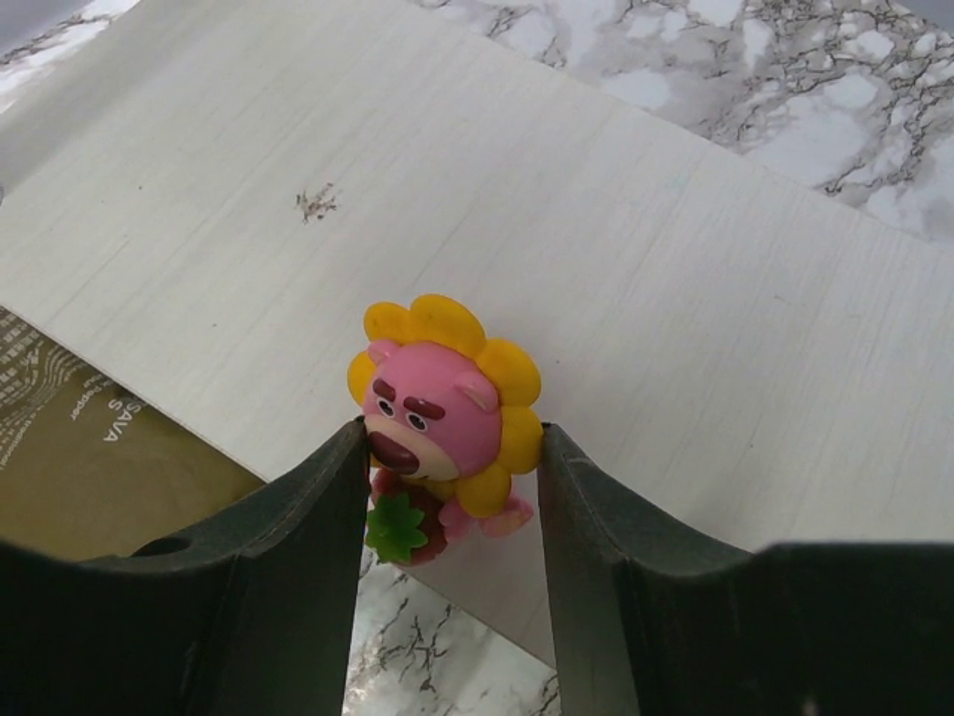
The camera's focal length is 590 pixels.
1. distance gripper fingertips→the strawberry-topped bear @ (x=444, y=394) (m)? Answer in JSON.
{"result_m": 0.023}
